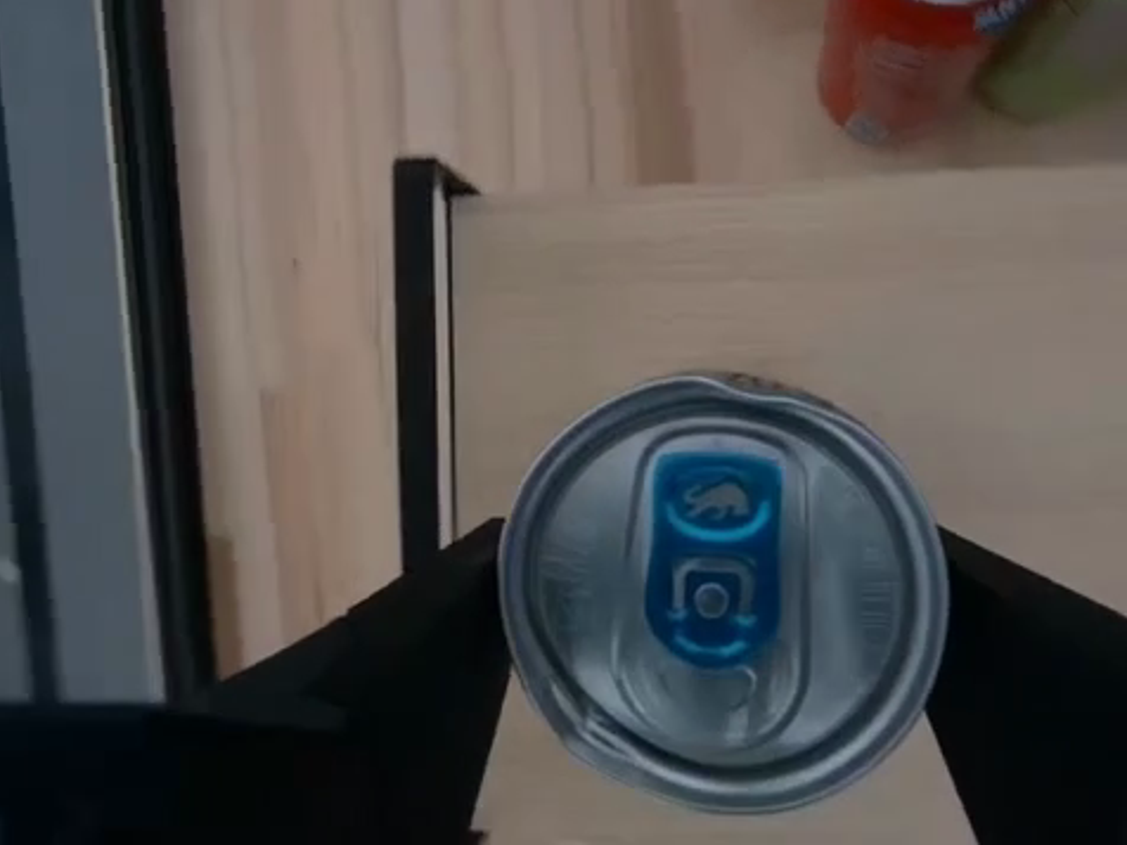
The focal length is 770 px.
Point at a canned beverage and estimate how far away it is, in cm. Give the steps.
Location: (725, 600)
Opposite edges: (513, 515), (935, 668)
Apparent size = √((935 - 513)² + (668 - 515)²) = 449 px
True size ≈ 4.9 cm
Depth = focal length · true size / apparent size = 770 · 4.9 / 449 = 8.4 cm
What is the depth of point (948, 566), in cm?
8.9
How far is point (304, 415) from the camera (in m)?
0.379
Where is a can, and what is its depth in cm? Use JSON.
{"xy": [910, 41], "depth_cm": 23.8}
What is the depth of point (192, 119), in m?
0.382
